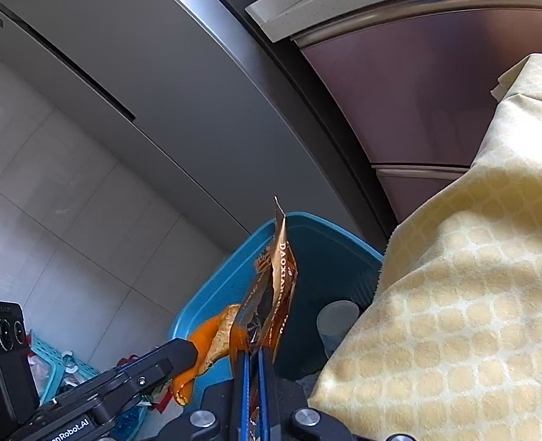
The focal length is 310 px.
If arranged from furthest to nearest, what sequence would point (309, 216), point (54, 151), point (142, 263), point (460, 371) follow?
point (142, 263), point (54, 151), point (309, 216), point (460, 371)

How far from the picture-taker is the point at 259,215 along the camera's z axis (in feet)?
3.223

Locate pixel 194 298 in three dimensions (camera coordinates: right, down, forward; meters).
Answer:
(-0.078, 0.080, 0.302)

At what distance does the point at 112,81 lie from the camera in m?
0.688

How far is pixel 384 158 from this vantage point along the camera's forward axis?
0.624 m

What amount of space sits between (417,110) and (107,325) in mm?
1395

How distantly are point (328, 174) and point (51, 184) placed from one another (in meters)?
1.084

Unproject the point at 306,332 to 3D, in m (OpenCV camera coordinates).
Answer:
(0.047, 0.143, 0.377)

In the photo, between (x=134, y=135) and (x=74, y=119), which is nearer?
(x=134, y=135)

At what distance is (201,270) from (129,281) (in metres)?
0.381

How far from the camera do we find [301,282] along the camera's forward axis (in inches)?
13.73

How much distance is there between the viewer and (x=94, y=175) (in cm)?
115.2

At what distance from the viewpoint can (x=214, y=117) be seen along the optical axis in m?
0.651

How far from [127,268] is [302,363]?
3.661 ft

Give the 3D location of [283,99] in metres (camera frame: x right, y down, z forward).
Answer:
(0.025, -0.229, 0.551)

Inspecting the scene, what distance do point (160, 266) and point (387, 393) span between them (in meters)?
1.400

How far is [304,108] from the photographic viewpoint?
0.585 meters

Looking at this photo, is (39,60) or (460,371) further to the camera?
(39,60)

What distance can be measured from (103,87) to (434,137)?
0.846 meters

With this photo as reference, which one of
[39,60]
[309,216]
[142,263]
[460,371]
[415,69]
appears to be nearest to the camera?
[460,371]

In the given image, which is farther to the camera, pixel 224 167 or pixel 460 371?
pixel 224 167

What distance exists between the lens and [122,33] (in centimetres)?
50.9

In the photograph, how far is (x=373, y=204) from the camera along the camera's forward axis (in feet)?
2.460
